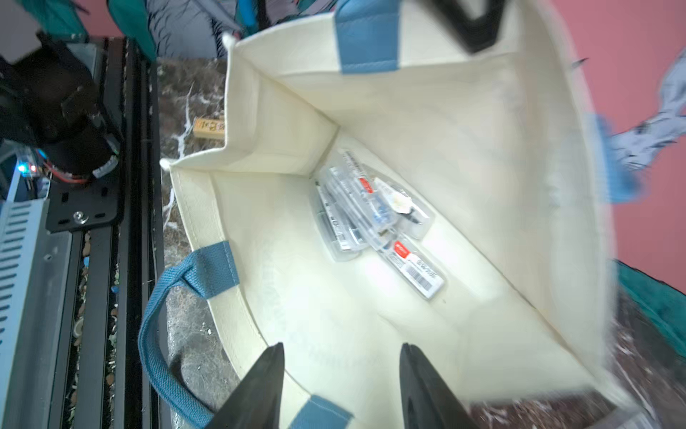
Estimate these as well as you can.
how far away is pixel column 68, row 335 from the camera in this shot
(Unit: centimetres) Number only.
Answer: 24.6
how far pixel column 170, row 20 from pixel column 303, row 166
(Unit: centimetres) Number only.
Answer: 43.3
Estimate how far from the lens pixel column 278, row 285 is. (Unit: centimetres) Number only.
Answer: 22.0
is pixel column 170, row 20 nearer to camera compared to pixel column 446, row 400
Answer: no
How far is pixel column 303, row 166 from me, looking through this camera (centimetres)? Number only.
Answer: 32.4
